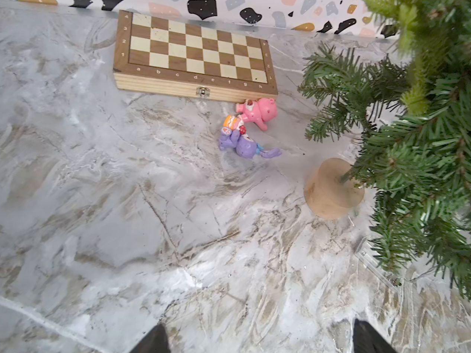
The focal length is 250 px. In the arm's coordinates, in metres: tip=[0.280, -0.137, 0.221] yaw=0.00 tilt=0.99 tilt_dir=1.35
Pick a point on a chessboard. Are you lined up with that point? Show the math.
Chessboard: pixel (175, 58)
Spot straight below the gripper: (204, 335)
Error right in the image ~ -0.083 m
Error up in the image ~ 0.342 m
Image right, in the arm's axes = (cos(yaw), sin(yaw)) = (cos(0.00), sin(0.00)) = (1.000, 0.000)
Image up, in the arm's axes = (-sin(yaw), cos(yaw)) = (0.000, 1.000)
Move = error right * image right + error up * image up = -0.083 * (1.000, 0.000) + 0.342 * (0.000, 1.000) = (-0.083, 0.342) m
Goal = tip + move = (0.280, -0.137) + (-0.083, 0.342) = (0.197, 0.205) m
Length of the move = sqrt((-0.083)**2 + 0.342**2) = 0.352 m
Lined up (within 0.02 m)? 0.352 >= 0.02, so no
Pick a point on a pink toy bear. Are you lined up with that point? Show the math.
Pink toy bear: pixel (258, 112)
Spot straight below the gripper: (204, 335)
Error right in the image ~ 0.050 m
Error up in the image ~ 0.290 m
Image right, in the arm's axes = (cos(yaw), sin(yaw)) = (cos(0.00), sin(0.00)) = (1.000, 0.000)
Image up, in the arm's axes = (-sin(yaw), cos(yaw)) = (0.000, 1.000)
Move = error right * image right + error up * image up = 0.050 * (1.000, 0.000) + 0.290 * (0.000, 1.000) = (0.050, 0.290) m
Goal = tip + move = (0.280, -0.137) + (0.050, 0.290) = (0.330, 0.153) m
Length of the move = sqrt(0.050**2 + 0.290**2) = 0.294 m
Lined up (within 0.02 m)? 0.294 >= 0.02, so no
